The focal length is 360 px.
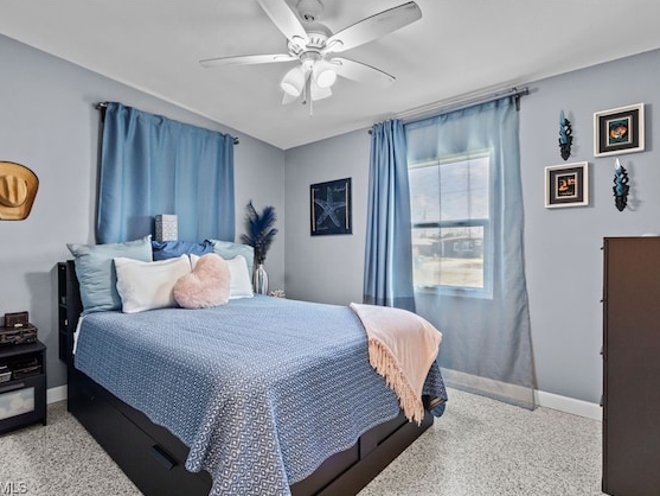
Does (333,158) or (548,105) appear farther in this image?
(333,158)

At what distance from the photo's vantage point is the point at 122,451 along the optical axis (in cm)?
177

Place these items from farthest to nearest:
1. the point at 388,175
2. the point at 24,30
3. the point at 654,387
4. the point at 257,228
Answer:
the point at 257,228 > the point at 388,175 > the point at 24,30 > the point at 654,387

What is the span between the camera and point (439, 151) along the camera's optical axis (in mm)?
3072

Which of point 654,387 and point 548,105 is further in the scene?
point 548,105

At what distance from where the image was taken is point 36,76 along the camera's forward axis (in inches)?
96.1

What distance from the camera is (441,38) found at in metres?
2.18

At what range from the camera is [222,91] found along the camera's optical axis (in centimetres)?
294

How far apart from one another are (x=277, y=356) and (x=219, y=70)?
2220mm

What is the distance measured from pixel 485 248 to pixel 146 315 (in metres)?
2.50

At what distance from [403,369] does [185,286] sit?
5.03ft

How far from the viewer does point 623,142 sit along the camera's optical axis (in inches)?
89.8

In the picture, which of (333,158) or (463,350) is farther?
(333,158)

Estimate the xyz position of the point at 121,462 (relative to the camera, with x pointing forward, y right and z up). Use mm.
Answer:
(1785, -1059, -1084)

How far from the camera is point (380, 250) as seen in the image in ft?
10.8

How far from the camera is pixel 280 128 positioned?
3740 millimetres

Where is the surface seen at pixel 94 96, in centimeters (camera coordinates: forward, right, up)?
(272, -182, 117)

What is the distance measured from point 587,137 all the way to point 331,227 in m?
2.31

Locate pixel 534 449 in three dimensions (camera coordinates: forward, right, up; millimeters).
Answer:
(2021, 1154, -1132)

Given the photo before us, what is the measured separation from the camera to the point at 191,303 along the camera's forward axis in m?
2.41

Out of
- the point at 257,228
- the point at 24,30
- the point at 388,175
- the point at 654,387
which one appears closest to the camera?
the point at 654,387

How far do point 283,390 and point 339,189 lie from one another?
2785 mm

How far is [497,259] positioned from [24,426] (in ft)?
11.1
